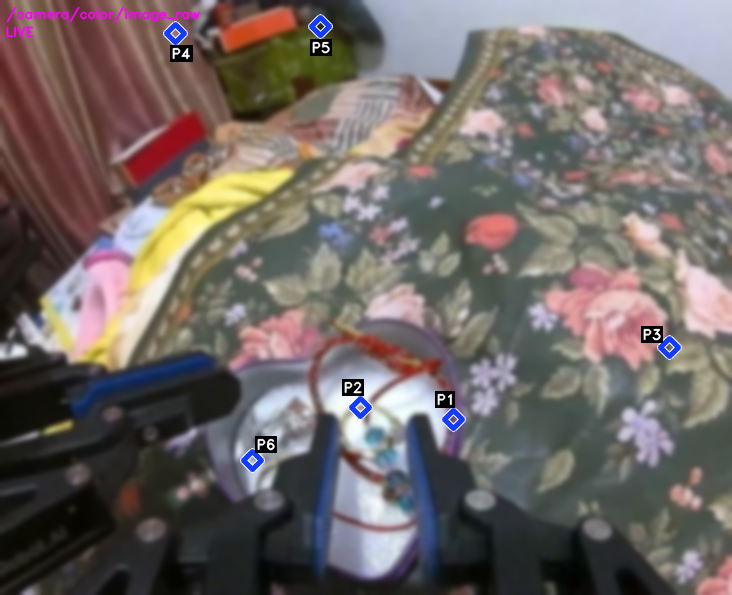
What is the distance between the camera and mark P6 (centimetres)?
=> It's about 13.6 centimeters away.
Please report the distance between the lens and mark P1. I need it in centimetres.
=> Roughly 12.7 centimeters.
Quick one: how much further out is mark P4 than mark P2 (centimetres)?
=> It's 109.3 centimeters farther away.
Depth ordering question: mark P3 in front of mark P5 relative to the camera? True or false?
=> True.
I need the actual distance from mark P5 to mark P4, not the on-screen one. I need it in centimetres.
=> My estimate is 64.3 centimeters.
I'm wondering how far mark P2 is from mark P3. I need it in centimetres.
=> 14.1 centimeters
